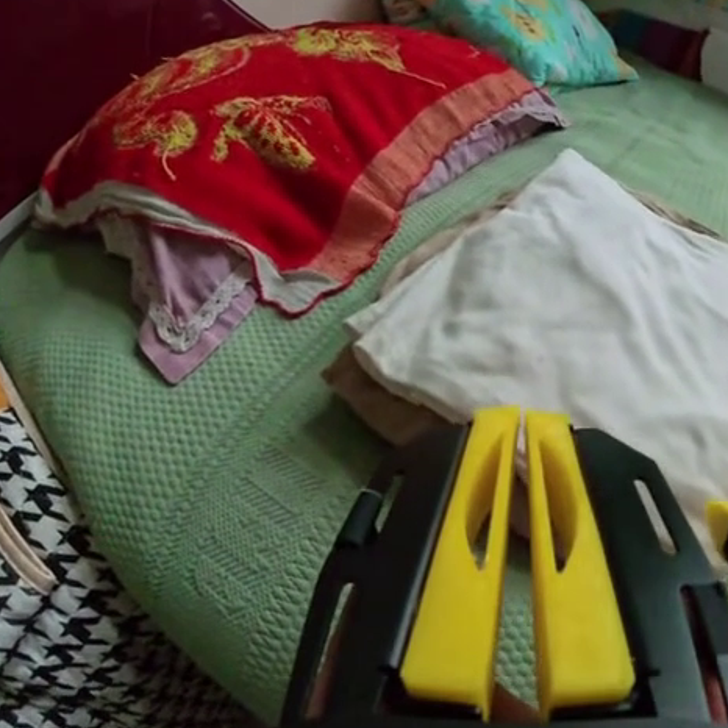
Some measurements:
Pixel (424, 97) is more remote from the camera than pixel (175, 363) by 0.164 metres.
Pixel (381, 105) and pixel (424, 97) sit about 0.070 metres from each other.
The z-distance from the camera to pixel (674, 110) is 0.830 metres.
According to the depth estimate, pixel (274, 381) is 0.344 metres from the camera.
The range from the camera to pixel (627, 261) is 0.313 metres.
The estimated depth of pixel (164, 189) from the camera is 0.381 metres.
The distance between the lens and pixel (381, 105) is 0.492 metres.
